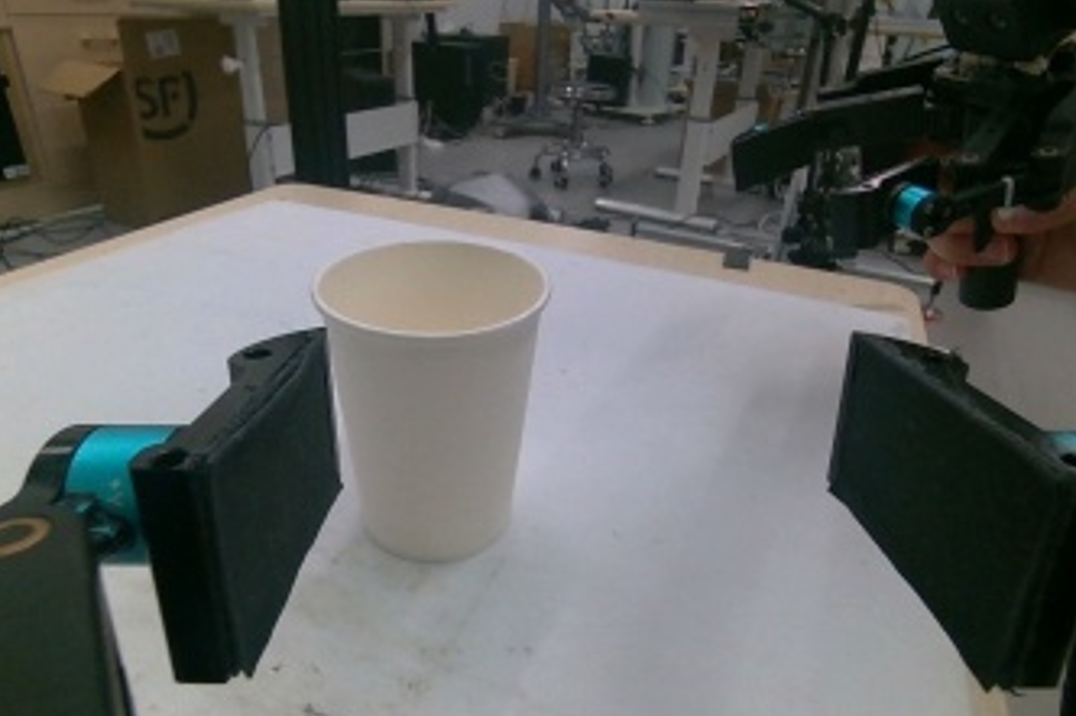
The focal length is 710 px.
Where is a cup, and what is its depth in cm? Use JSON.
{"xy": [432, 400], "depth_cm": 19.8}
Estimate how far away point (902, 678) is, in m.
0.205
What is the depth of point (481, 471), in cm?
22.2
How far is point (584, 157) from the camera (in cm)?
330.1
